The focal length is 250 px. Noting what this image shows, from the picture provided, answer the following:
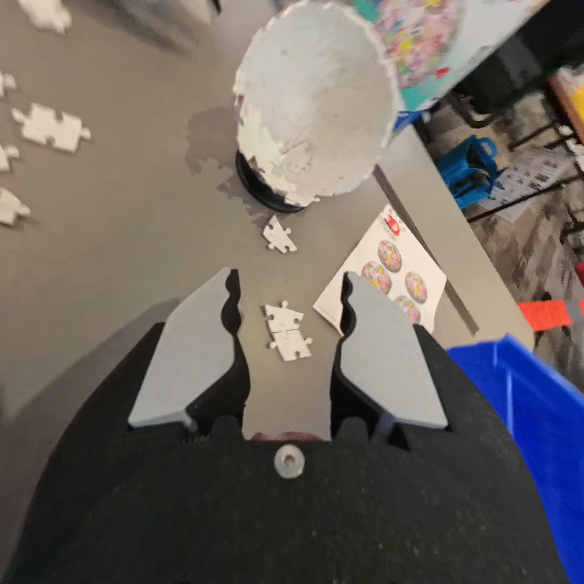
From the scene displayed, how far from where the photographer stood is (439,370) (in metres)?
0.07

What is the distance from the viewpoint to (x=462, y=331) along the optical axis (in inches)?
14.16

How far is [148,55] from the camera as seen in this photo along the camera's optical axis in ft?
0.73

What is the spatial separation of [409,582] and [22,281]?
21.8cm

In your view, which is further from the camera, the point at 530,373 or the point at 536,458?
the point at 536,458

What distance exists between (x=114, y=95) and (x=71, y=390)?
0.23m

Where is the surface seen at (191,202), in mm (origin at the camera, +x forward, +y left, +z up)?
(212, 87, 78)

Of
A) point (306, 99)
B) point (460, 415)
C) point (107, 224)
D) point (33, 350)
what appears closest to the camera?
point (460, 415)

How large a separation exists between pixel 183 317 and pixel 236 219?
6.23 inches

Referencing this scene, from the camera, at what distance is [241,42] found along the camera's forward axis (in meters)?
0.28

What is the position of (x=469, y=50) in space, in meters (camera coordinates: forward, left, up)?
(0.298, -0.216, 0.294)

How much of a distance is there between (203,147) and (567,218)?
5015 mm

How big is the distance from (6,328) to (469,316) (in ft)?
1.63

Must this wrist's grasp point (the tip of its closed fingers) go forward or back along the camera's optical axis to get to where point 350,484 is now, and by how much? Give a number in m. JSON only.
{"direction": "back", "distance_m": 0.097}

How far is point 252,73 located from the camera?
0.18m

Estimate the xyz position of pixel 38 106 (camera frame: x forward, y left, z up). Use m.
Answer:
(0.173, 0.179, 0.131)

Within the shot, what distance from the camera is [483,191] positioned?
156.9cm

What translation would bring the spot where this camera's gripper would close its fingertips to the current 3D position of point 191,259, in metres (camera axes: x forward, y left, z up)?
(0.057, 0.081, 0.016)

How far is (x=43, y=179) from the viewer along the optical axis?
6.50 inches

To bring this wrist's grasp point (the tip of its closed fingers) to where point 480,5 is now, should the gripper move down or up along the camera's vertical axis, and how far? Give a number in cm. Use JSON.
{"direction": "up", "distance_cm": 31.2}

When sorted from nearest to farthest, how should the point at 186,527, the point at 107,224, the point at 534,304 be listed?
1. the point at 186,527
2. the point at 107,224
3. the point at 534,304

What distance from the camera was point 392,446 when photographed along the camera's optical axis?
64mm

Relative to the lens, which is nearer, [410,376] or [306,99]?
[410,376]

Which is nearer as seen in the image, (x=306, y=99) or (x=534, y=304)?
(x=306, y=99)

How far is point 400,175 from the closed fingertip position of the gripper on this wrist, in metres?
0.34

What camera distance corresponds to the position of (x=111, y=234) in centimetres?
17.7

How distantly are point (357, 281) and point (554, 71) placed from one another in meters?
1.74
